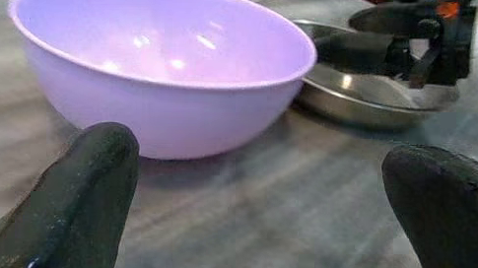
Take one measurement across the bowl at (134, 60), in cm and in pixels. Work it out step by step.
Real span: about 12.1 cm
Endpoints: (18, 28), (289, 103)
Apparent span = sqrt((289 - 18)^2 + (103 - 28)^2) = 281 px
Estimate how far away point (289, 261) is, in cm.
16.7
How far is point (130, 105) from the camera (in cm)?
15.2
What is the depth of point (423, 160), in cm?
8.5
